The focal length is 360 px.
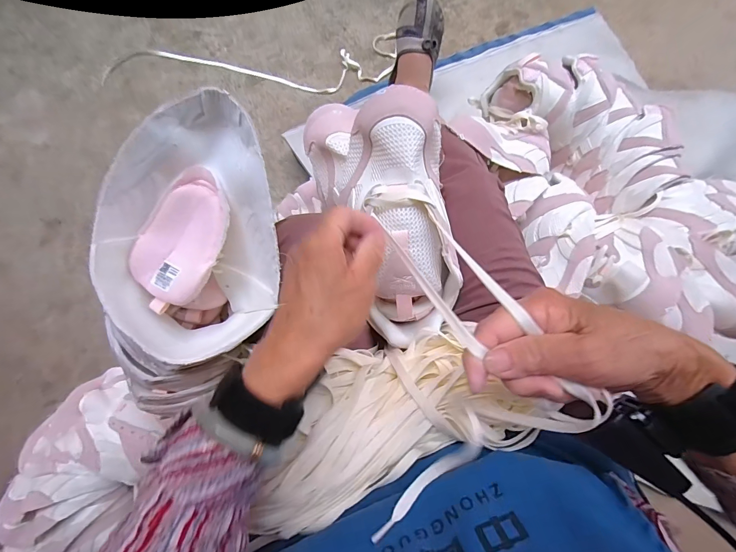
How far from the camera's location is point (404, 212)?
0.330m

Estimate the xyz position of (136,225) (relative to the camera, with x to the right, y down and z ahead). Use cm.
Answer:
(-21.7, -4.7, 33.4)

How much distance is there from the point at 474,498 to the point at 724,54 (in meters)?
1.087

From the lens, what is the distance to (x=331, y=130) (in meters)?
0.397

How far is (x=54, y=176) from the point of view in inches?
30.48

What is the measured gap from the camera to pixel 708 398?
20.8cm

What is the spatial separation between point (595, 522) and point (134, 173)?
42.3 centimetres

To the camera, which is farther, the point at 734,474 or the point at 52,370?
the point at 52,370

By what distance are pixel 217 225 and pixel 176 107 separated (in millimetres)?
101

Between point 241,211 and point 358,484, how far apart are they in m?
0.259

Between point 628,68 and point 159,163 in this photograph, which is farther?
point 628,68

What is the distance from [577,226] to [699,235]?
7.04 inches

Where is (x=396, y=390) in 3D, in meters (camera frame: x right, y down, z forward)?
(0.026, 0.105, 0.326)

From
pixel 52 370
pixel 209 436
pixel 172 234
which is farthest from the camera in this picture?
pixel 52 370

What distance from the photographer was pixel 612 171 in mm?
606

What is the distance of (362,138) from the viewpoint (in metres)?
0.354

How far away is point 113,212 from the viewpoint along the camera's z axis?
0.314 metres

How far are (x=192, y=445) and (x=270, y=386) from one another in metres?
0.052

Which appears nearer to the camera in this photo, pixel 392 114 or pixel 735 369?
pixel 735 369

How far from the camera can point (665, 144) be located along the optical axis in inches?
22.77

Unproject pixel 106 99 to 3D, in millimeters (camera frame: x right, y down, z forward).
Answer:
(-586, -395, 799)

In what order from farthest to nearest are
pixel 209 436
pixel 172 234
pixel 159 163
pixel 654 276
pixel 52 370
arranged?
1. pixel 52 370
2. pixel 654 276
3. pixel 172 234
4. pixel 159 163
5. pixel 209 436

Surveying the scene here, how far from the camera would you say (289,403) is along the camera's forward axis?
0.224 metres
